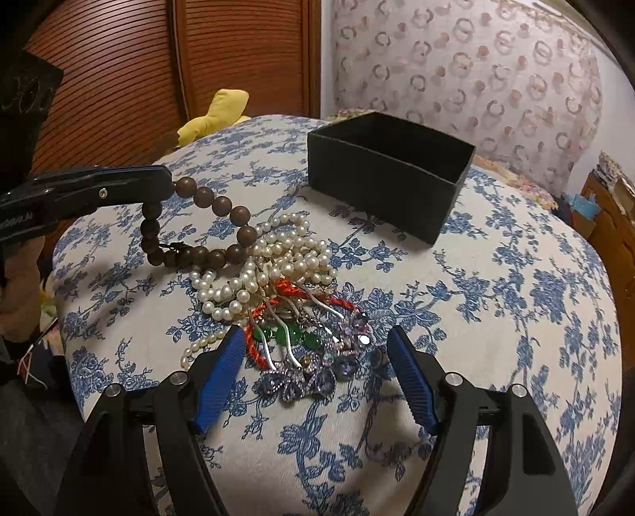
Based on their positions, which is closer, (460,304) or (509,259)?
(460,304)

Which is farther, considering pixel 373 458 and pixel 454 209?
pixel 454 209

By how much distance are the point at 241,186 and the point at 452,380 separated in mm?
240

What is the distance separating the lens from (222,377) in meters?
0.085

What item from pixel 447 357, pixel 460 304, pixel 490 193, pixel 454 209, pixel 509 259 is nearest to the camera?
pixel 447 357

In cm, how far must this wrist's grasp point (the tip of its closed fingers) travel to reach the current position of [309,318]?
1.2

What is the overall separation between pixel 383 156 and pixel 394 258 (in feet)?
0.240

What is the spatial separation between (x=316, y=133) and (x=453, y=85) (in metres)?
1.962

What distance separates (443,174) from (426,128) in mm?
55

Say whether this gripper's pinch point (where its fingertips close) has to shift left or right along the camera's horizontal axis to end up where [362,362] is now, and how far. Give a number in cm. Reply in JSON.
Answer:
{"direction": "right", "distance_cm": 2.3}

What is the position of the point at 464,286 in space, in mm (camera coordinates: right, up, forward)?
(106, -13, 152)

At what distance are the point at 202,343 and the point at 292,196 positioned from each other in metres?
0.151

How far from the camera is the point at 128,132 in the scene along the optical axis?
1.737ft

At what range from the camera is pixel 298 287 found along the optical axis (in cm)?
13.9

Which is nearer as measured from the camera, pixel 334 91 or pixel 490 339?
pixel 490 339

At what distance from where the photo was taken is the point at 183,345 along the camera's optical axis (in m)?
0.126

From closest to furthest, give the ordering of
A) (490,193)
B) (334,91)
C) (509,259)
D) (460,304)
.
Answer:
(460,304), (509,259), (490,193), (334,91)

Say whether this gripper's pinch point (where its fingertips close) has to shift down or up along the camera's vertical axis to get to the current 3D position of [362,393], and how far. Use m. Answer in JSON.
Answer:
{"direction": "down", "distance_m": 0.027}

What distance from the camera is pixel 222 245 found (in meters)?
0.179

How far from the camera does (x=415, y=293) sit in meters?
0.150

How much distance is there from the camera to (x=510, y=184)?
33.13 inches

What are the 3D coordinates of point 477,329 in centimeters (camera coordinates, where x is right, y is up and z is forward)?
(10.4, -4.0, 13.0)

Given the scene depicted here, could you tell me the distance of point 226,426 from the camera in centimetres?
9.8

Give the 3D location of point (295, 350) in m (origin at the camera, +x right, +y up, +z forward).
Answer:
(-0.011, -0.045, 0.126)

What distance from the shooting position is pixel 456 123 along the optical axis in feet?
4.772

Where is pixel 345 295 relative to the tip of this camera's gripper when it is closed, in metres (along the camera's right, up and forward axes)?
(0.017, 0.019, 0.021)

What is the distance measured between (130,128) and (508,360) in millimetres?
987
